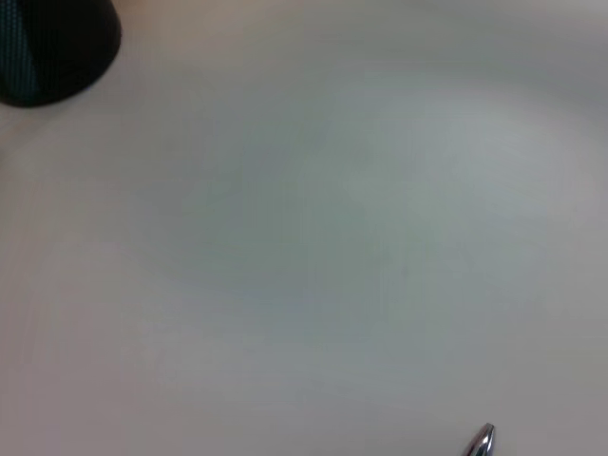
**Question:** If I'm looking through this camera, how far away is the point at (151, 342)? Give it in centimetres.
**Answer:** 23.7 cm.

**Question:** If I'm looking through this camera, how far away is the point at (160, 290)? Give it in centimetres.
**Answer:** 24.5 cm.

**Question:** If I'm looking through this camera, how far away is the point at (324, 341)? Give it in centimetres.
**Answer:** 23.0 cm.

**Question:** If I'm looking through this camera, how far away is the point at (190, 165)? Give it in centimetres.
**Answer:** 26.8 cm.

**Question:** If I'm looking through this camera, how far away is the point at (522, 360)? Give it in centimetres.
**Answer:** 22.0 cm.

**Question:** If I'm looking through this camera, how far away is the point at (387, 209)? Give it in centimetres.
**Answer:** 25.0 cm.

